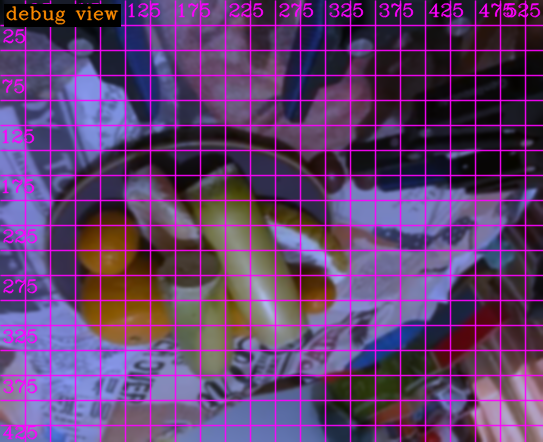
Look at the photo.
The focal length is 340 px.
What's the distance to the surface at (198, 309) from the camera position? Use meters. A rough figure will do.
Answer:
0.16 meters.
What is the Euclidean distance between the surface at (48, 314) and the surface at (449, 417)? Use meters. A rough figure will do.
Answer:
2.06 meters.
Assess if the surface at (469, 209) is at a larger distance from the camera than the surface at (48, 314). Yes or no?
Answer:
Yes.
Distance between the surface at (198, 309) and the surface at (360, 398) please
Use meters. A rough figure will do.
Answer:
1.64 meters.
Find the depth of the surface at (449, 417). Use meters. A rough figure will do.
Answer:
1.51 meters.
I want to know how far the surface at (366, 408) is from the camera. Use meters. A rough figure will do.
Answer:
1.45 meters.
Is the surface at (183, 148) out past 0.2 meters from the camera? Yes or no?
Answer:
No.
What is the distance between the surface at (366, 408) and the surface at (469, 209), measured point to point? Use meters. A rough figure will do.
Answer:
1.46 meters.
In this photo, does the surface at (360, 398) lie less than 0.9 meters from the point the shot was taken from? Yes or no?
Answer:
No.
